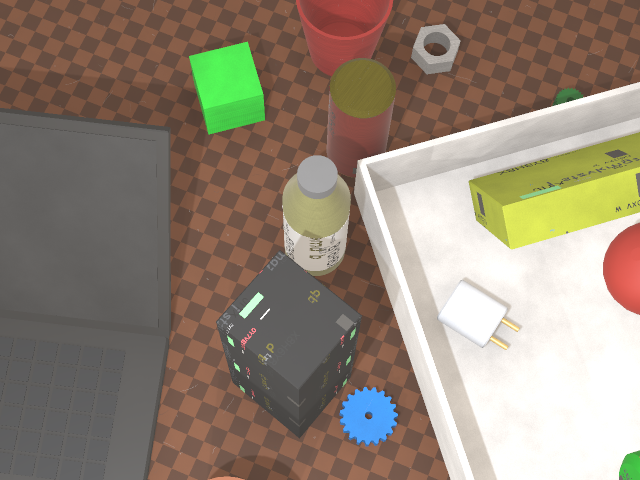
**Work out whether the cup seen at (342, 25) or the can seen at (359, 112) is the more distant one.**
The cup

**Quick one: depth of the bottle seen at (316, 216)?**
Approx. 0.880 metres

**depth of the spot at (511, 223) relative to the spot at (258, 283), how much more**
Approx. 0.138 metres

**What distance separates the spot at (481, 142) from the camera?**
Approx. 0.992 metres

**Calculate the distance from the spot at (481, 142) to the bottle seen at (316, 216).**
Approx. 0.192 metres

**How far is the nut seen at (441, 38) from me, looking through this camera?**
Approx. 1.069 metres

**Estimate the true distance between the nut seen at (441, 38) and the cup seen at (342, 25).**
Approx. 0.093 metres

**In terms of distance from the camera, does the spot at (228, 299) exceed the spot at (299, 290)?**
Yes

